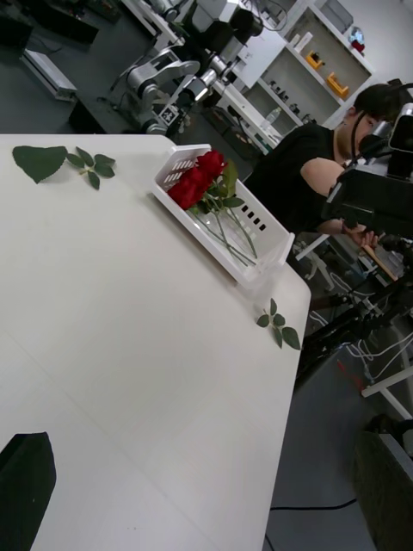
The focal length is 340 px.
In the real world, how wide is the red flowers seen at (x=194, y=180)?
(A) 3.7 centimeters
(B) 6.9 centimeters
(B) 6.9 centimeters
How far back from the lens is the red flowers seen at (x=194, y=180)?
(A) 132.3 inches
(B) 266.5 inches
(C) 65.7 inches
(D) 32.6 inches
(D) 32.6 inches
